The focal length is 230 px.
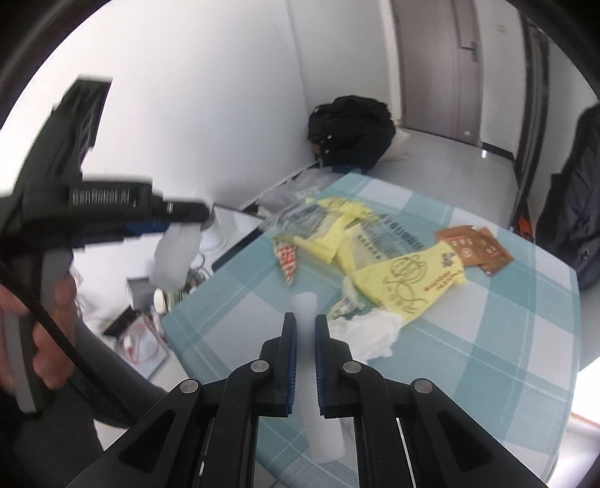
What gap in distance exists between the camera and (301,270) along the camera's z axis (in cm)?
25.8

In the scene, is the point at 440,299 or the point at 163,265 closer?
the point at 163,265

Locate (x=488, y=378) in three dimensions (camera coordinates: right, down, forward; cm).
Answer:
(15.9, 10.3, 13.6)

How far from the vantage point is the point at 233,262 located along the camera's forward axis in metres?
0.283

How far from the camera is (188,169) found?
77.3 centimetres

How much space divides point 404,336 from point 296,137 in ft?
3.929

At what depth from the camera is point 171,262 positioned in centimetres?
14.5

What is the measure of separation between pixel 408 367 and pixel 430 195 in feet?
3.773

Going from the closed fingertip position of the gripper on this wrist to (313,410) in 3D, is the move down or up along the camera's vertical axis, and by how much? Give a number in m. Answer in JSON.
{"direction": "down", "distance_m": 0.044}

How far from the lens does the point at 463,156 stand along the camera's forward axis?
4.672ft

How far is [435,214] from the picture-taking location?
290 millimetres

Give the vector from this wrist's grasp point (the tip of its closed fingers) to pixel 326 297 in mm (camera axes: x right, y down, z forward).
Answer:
(19, -1, 100)

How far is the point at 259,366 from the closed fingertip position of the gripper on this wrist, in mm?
57

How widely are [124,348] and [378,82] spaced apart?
8.260 feet

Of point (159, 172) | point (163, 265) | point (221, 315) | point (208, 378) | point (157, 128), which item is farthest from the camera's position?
point (159, 172)

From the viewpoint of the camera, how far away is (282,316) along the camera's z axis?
221mm

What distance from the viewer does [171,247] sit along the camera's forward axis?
0.483 feet

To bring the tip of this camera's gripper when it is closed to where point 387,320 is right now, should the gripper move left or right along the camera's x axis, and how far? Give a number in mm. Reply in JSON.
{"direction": "right", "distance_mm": 63}

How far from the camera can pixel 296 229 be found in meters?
0.251

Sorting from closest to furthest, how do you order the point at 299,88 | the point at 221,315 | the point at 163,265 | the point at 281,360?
the point at 281,360, the point at 163,265, the point at 221,315, the point at 299,88

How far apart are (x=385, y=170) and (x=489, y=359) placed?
136.4cm

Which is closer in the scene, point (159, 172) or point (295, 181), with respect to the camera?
point (159, 172)

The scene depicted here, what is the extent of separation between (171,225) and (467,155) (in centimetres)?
213.2

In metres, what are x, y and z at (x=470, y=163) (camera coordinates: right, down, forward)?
(1.266, -0.750, 1.332)

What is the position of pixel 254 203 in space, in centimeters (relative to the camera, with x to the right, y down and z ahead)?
(-25.1, -28.1, 108.0)

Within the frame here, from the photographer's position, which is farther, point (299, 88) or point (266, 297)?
point (299, 88)

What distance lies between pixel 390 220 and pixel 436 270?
82 millimetres
